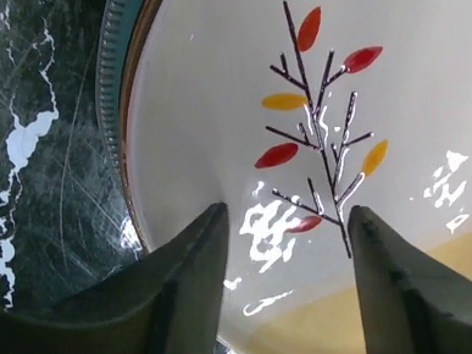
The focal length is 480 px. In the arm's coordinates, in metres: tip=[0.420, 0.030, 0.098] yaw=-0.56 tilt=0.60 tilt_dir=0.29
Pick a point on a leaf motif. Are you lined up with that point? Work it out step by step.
Leaf motif: pixel (310, 29)
Where the gripper would land if lowered vertically: (284, 202)
Gap right in the image ≈ 0.009 m
Gap up in the image ≈ 0.054 m
Image right, in the arm's axes = (cos(yaw), sin(yaw)) = (cos(-0.56), sin(-0.56)) = (0.847, -0.531)
Image up, in the arm's axes = (-sin(yaw), cos(yaw)) = (0.531, 0.847)
Move = gap right × image right + gap up × image up = 0.009 × (0.847, -0.531) + 0.054 × (0.531, 0.847) = (0.036, 0.041) m
New position = tip + move = (0.420, 0.030) + (0.036, 0.041) = (0.456, 0.071) m
Length of the move = √(0.036² + 0.041²) = 0.055 m
Lined up (within 0.02 m)? 0.055 ≥ 0.02, so no
